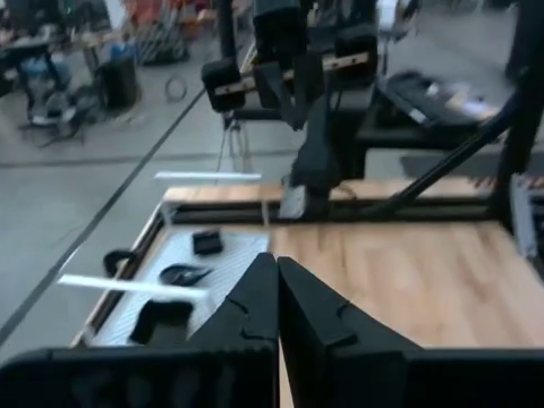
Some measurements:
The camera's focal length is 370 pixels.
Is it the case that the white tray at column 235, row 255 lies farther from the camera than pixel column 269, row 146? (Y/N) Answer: N
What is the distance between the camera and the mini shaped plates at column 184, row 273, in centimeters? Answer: 68 centimeters
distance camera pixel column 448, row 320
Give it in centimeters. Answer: 58 centimeters
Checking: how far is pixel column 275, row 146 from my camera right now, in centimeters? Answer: 323 centimeters
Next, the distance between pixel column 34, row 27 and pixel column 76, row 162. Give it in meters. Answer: 1.70 meters
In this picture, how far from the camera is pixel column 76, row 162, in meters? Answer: 3.36 meters
